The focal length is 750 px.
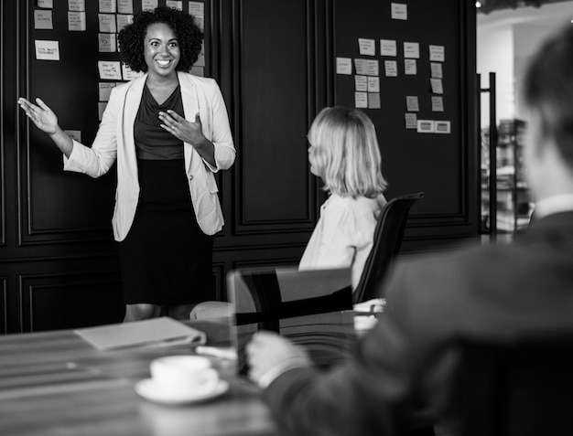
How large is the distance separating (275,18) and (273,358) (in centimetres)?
398

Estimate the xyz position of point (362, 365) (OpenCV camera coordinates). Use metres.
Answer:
(0.08, 0.15, 0.77)

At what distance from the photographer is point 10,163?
404 centimetres

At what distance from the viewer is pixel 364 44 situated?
5.06 m

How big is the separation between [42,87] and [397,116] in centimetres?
239

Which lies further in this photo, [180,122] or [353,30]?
[353,30]

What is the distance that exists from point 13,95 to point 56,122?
1.64 ft

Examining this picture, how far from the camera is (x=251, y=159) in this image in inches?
186

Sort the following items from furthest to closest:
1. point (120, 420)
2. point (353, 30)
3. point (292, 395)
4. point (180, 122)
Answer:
point (353, 30) → point (180, 122) → point (120, 420) → point (292, 395)

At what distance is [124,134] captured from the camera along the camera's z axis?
3.72m

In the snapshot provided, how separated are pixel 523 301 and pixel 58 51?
12.8 ft

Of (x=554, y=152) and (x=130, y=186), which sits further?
(x=130, y=186)

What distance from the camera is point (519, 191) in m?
9.31

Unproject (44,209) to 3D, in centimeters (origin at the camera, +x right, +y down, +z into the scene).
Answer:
(-133, -5, 412)

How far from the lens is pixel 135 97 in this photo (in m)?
3.75

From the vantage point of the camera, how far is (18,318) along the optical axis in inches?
161

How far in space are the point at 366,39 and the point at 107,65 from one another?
70.6 inches

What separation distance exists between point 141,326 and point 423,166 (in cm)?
382

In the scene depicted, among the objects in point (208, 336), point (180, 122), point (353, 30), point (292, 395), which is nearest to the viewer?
point (292, 395)

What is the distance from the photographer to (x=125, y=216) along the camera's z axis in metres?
3.74

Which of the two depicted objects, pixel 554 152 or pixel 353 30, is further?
pixel 353 30

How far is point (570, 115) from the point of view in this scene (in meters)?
0.72

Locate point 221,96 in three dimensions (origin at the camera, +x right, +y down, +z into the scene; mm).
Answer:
(-340, -632, 3891)
